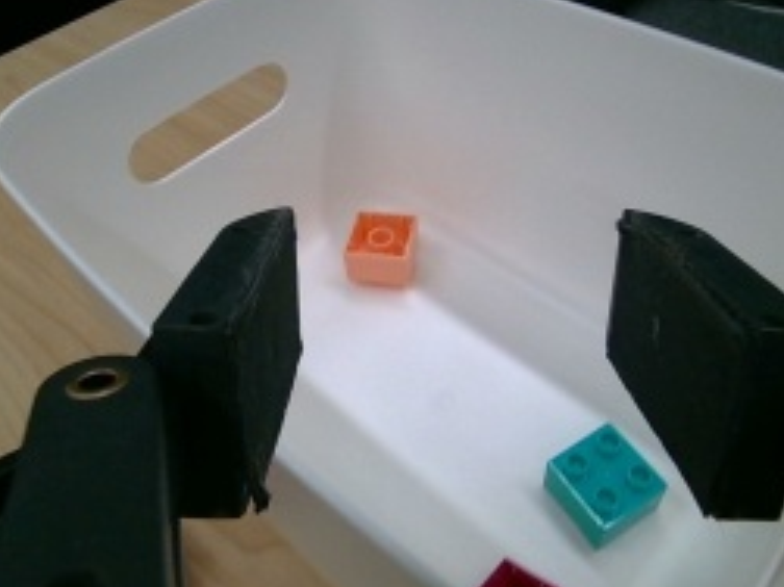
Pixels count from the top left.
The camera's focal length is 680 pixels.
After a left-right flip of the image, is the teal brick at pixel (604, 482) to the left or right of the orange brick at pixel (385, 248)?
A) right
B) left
B) left
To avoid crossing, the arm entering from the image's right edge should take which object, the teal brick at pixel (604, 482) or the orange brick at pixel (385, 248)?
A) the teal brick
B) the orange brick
A) the teal brick
